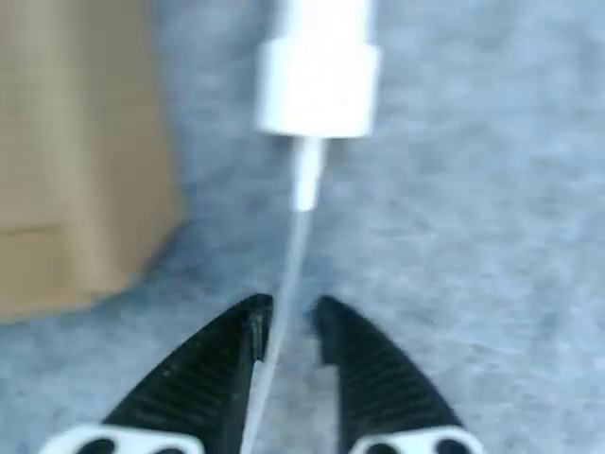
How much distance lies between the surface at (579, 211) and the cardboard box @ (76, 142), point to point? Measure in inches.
Approx. 4.2 in.
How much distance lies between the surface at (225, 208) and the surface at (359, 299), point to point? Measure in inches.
Approx. 1.7 in.
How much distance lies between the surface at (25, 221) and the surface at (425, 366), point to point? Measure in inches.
Approx. 4.5 in.
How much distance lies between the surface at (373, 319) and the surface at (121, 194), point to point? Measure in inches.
Approx. 2.8 in.
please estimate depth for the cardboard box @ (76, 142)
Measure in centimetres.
Approx. 6.3 cm.
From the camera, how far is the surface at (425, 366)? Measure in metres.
Approx. 0.120 m.
